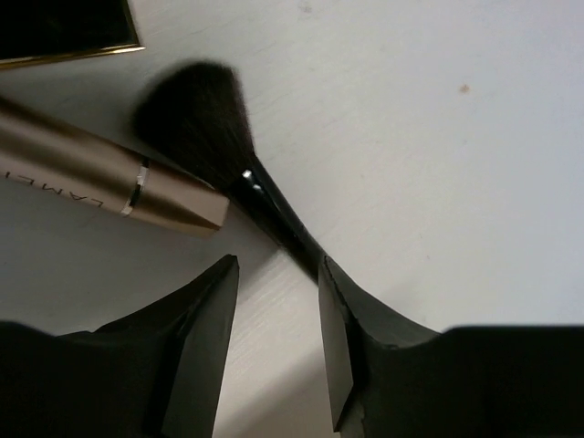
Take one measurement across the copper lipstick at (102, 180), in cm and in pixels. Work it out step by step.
Real size: about 1.9 cm
Opposite edges: (93, 204), (117, 145)
Size in the image = sqrt((117 - 93)^2 + (204 - 145)^2) = 64 px
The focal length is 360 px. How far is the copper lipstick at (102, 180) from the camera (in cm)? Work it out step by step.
Distance = focal length * real size / size in the image = 360 * 1.9 / 64 = 10.7 cm
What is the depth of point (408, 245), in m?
0.212
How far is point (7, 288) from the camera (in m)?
0.118
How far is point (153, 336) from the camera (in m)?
0.068
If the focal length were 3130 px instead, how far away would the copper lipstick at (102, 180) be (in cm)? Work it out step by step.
Distance = focal length * real size / size in the image = 3130 * 1.9 / 64 = 92.9 cm
